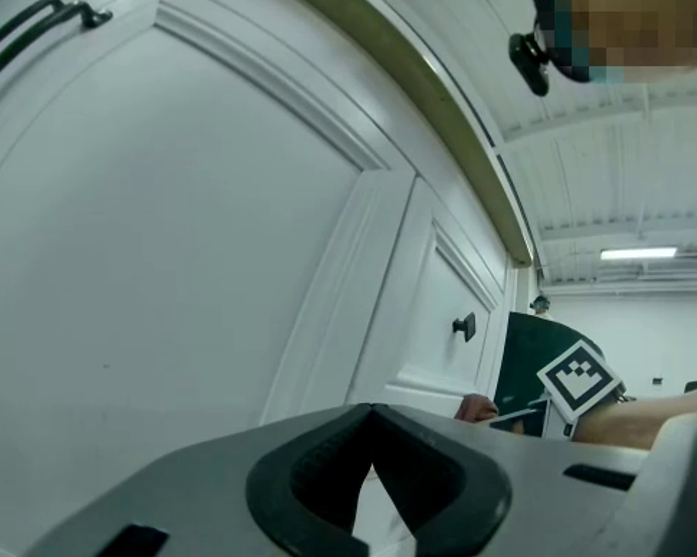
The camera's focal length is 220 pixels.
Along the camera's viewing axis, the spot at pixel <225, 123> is 4 inches out.
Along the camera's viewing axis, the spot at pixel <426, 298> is 8 inches out.
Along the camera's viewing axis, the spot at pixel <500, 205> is 12 inches out.
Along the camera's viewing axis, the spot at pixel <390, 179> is 7 inches out.
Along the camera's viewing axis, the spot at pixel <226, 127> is 4 inches out.
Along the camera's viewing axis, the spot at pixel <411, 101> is 8 inches out.
